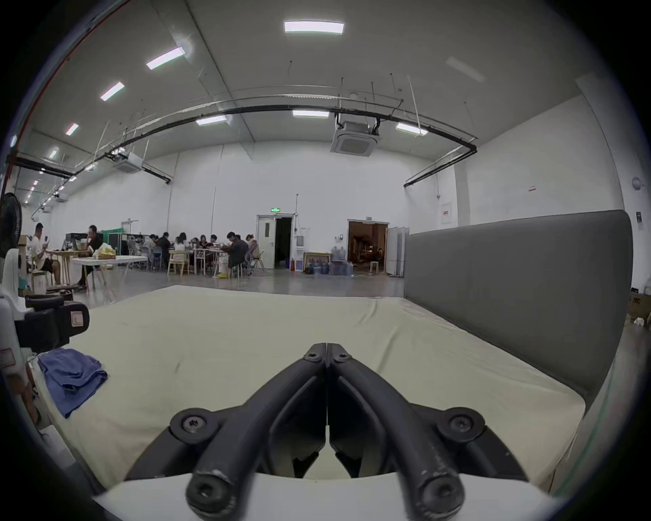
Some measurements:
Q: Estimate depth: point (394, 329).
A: around 0.82 metres
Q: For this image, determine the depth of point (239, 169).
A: around 6.80 metres
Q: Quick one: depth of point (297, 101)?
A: around 4.34 metres
